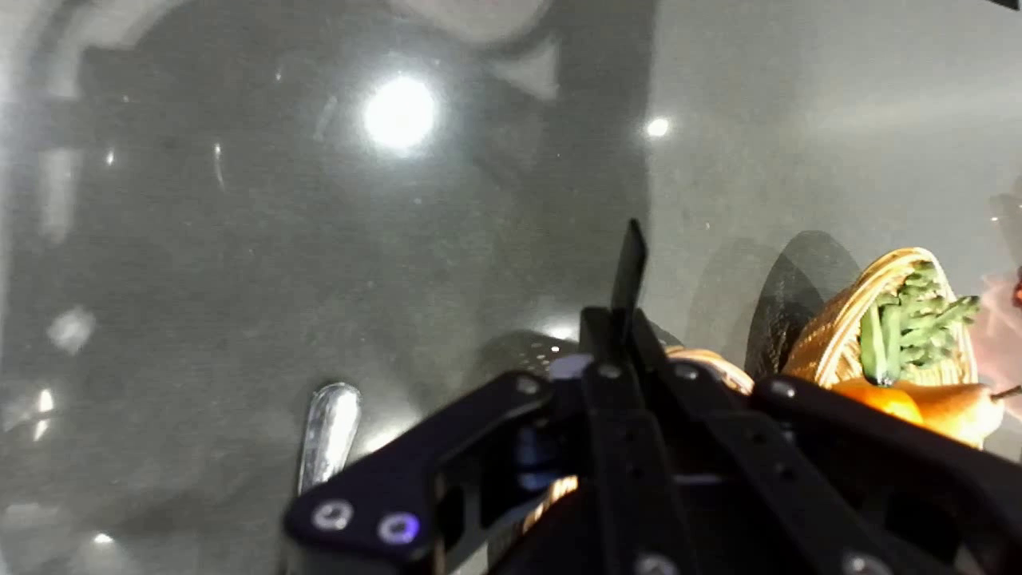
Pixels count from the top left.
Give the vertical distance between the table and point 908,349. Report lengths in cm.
Around 8 cm
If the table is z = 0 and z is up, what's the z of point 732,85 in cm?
Around 0 cm
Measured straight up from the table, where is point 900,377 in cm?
Around 7 cm
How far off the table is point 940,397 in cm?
Around 9 cm
